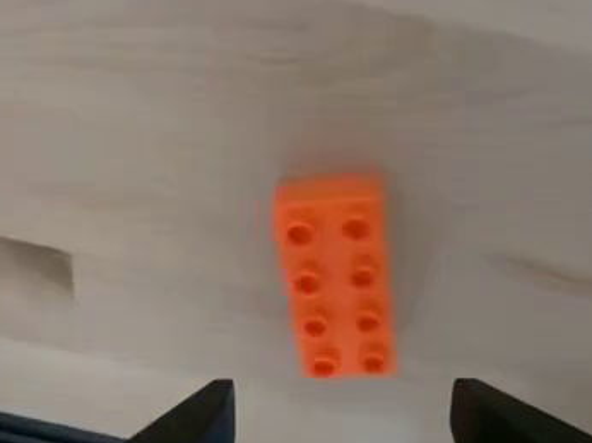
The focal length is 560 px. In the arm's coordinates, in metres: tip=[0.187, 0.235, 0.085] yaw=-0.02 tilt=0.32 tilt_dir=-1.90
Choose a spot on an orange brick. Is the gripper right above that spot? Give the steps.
Orange brick: at (336, 276)
Where the gripper would land: (348, 240)
Offset right in the picture ≈ -0.003 m
Offset up in the picture ≈ -0.011 m
Picture right, in the arm's axes = (cos(yaw), sin(yaw)) = (cos(-0.02), sin(-0.02)) = (1.000, -0.020)
Picture up, in the arm's axes = (-sin(yaw), cos(yaw)) = (0.020, 1.000)
Move = offset right × picture right + offset up × picture up = -0.003 × (1.000, -0.020) + (-0.011) × (0.020, 1.000) = (-0.003, -0.011) m
Goal = tip + move = (0.187, 0.235) + (-0.003, -0.011) = (0.184, 0.224) m
Distance to move = √((-0.003)² + (-0.011)²) = 0.011 m
Lined up (within 0.02 m)? 0.011 < 0.02, so yes
